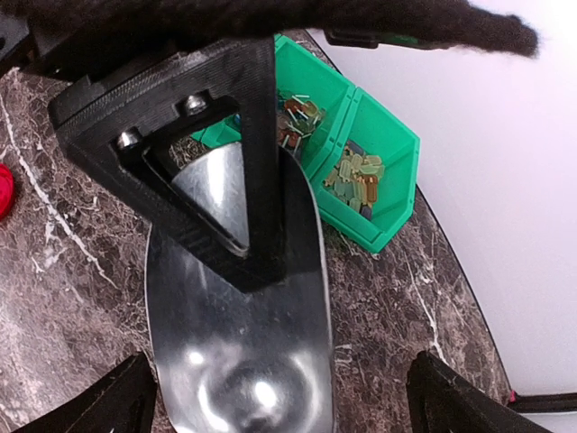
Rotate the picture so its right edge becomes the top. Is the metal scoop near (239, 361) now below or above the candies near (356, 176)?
below
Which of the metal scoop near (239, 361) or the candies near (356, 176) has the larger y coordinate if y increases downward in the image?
the metal scoop
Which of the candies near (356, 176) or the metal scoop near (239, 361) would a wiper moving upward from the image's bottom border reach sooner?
the metal scoop
